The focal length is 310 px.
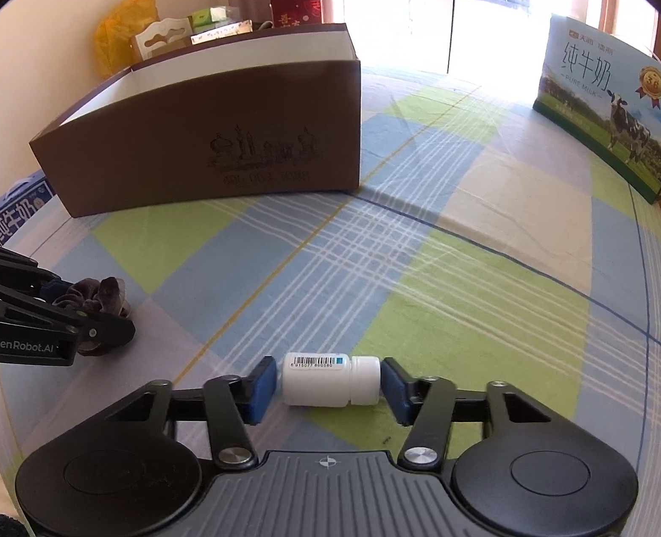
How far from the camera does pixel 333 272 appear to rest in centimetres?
21.8

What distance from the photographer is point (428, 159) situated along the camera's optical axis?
0.31m

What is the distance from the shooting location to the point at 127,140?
8.67 inches

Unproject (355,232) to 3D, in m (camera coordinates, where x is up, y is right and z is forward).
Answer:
(0.028, 0.020, 0.244)

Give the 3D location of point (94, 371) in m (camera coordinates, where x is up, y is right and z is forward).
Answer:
(-0.069, -0.166, 0.169)

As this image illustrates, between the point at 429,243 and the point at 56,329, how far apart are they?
0.795ft

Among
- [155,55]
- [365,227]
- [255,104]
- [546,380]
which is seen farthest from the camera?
[155,55]

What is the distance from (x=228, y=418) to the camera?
71 mm

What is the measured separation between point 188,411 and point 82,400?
152mm

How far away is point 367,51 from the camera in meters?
1.44

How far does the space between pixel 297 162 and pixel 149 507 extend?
251 millimetres

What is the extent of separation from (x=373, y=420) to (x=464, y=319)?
0.09 metres

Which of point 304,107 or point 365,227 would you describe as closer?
point 304,107

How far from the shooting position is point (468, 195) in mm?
268

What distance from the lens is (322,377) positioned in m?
0.13

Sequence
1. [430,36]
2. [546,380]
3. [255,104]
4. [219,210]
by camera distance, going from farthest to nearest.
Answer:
[430,36]
[219,210]
[255,104]
[546,380]

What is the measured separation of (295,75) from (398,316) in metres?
0.18

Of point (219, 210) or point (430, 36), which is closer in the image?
point (219, 210)

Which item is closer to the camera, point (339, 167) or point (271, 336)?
point (271, 336)

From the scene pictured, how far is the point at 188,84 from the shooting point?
0.19 m

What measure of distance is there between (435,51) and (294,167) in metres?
1.58

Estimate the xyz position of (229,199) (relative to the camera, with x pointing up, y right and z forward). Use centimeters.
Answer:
(6.4, -9.3, 28.0)

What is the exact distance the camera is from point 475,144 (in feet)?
1.09
